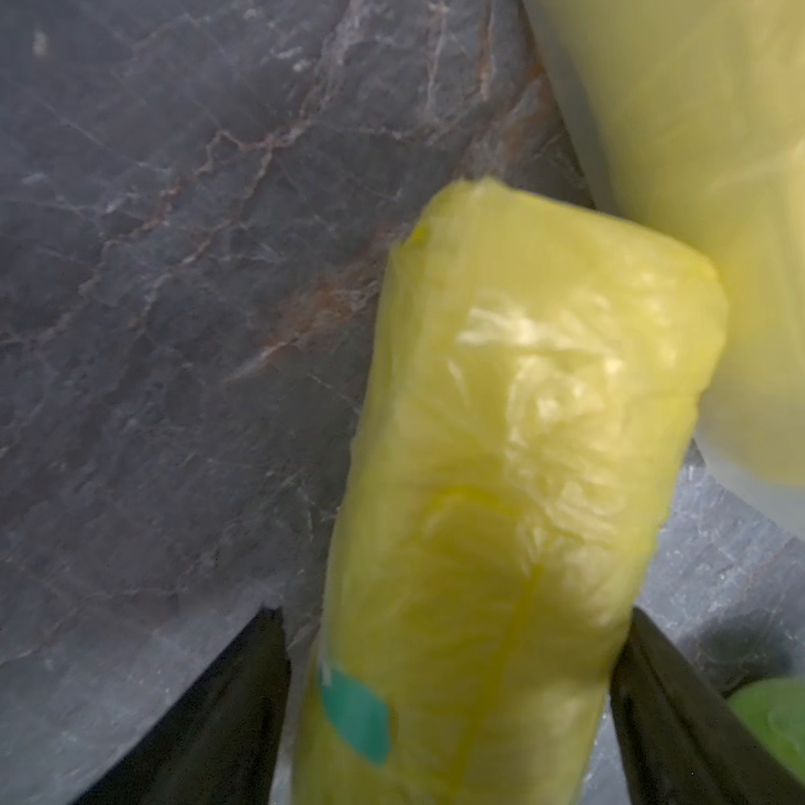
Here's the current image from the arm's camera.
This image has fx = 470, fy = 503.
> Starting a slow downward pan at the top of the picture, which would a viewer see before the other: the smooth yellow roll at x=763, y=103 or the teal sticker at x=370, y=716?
the smooth yellow roll
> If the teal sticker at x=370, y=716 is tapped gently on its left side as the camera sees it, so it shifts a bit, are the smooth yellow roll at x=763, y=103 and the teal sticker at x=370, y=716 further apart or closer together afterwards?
closer together
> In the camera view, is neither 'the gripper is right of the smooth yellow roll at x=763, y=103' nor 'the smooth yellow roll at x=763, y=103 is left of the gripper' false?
no
